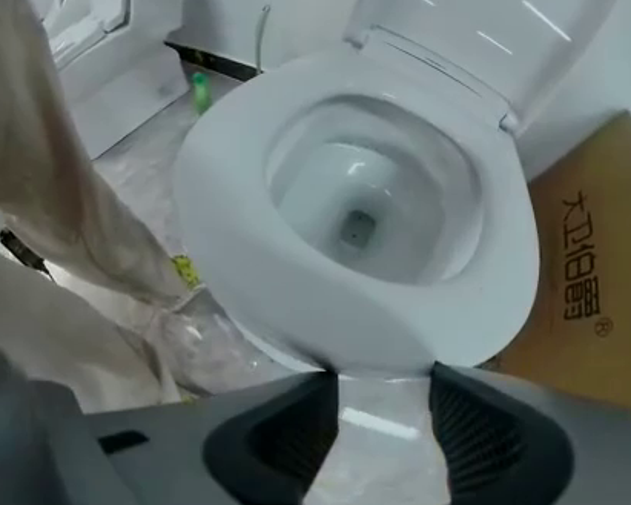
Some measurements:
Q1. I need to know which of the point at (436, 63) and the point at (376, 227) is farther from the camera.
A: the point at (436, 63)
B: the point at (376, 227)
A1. B

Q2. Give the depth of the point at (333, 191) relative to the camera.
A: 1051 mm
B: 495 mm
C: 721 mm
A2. B

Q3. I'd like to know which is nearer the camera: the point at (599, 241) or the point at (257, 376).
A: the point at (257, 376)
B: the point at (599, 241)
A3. B

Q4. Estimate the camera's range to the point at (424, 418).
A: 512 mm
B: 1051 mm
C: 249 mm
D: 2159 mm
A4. A

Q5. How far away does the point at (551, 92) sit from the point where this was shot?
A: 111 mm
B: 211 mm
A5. B

